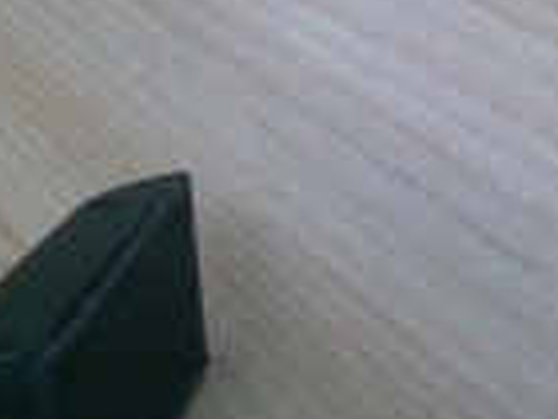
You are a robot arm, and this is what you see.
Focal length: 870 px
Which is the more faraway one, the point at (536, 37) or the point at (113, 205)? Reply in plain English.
The more distant is the point at (536, 37).
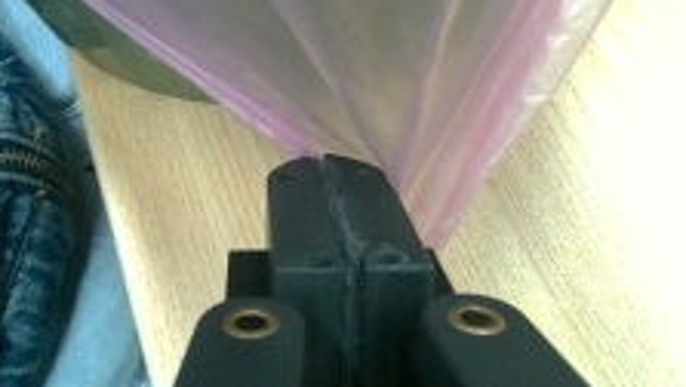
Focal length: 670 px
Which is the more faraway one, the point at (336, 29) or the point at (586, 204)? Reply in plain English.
The more distant is the point at (586, 204).
